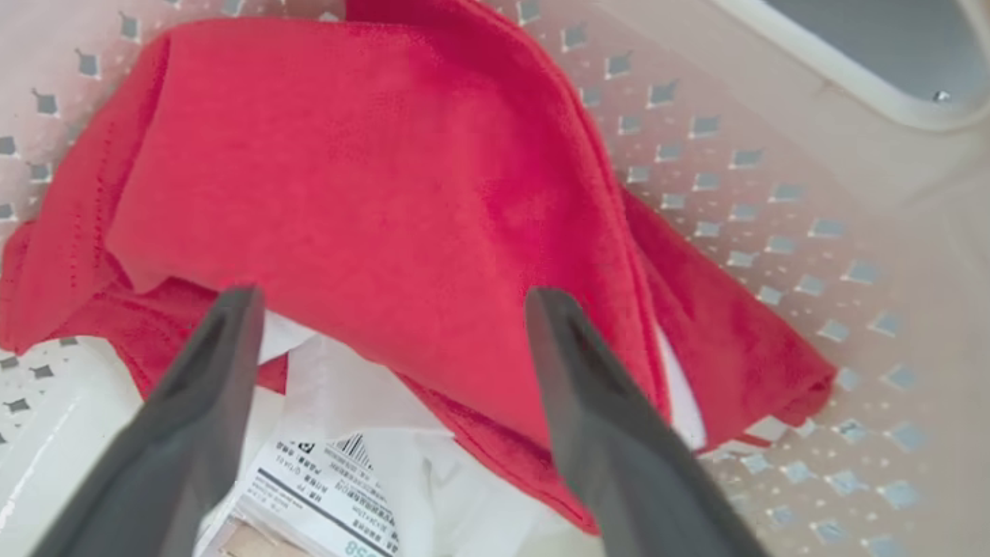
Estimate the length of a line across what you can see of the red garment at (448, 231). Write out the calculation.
Actual size ≈ 18.4 cm
Opposite edges: (93, 120), (804, 342)
Size in the image = √((804 - 93)² + (342 - 120)²) = 745 px
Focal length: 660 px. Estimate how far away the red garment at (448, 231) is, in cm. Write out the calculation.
Depth = focal length · actual size / size in the image = 660 · 18.4 / 745 = 16.3 cm
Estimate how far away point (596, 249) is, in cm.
14.2
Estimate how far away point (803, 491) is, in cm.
16.5
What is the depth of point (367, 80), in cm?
15.5
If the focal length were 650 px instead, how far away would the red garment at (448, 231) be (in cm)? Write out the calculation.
Depth = focal length · actual size / size in the image = 650 · 18.4 / 745 = 16.1 cm
